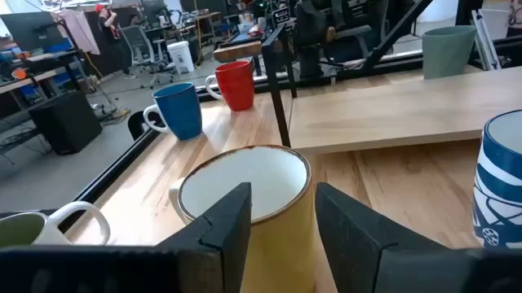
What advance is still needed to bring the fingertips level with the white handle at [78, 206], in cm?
14 centimeters along the approach axis.

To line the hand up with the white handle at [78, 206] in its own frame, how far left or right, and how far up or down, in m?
Shift 0.20 meters to the left and 0.09 meters down.

